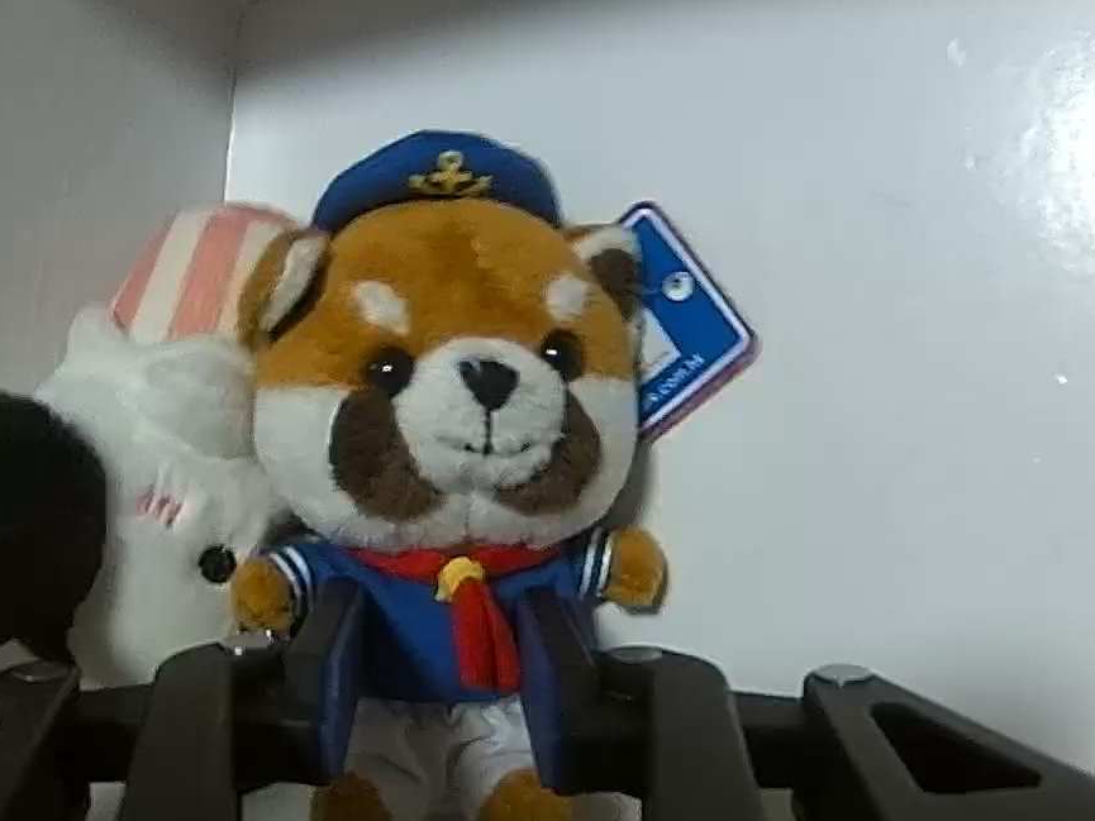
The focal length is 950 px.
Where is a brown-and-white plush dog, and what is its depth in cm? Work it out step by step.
Pixel: (442, 345)
Endpoints: (448, 133), (448, 797)
Span in pixels = 797 - 133 = 664 px
True span ~ 11.5 cm
Distance from the camera = focal length * true span / span in pixels = 950 * 11.5 / 664 = 16.5 cm
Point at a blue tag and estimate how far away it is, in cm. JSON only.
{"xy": [695, 334], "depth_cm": 18.1}
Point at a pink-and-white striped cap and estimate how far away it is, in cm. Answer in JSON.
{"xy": [181, 289], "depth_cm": 19.0}
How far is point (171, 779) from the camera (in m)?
0.072
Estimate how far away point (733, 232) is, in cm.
18.1
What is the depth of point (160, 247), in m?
0.204
